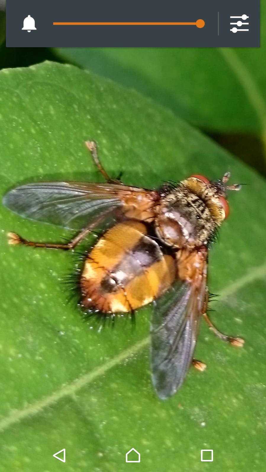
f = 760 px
In the actual world, point column 69, row 395 is how far from the tachinid fly at pixel column 139, row 254 (millimetres)? A rough figure will do.
Answer:
10 millimeters
camera to the tachinid fly at pixel column 139, row 254 distance pls
[millimetres] A rough figure will do.
Answer:
50 millimeters
Looking at this photo, what's the depth of point column 69, row 395 (millimetres)? A rough figure will do.
Answer:
48 millimeters
Distance of point column 119, row 356 from the lens (millimetres)? A rough figure will do.
Answer:
51 millimeters
